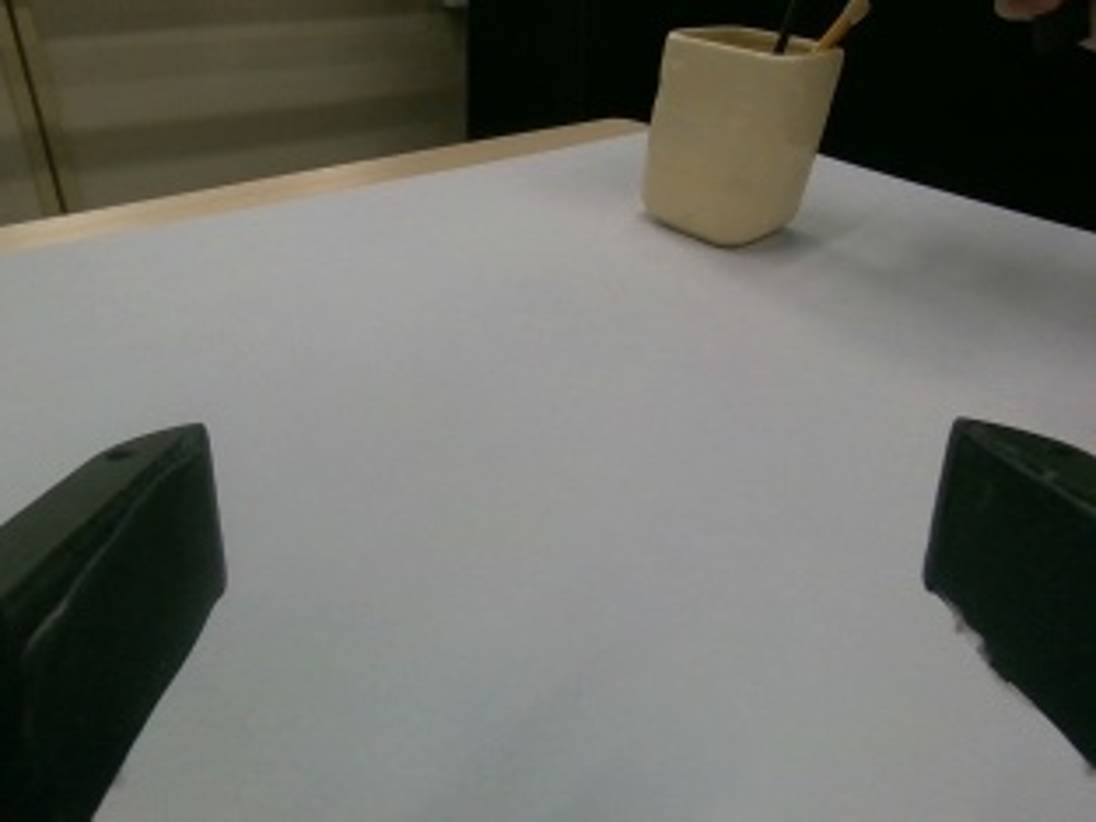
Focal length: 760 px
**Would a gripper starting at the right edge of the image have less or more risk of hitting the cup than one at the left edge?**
more

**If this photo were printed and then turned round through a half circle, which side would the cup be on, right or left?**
left

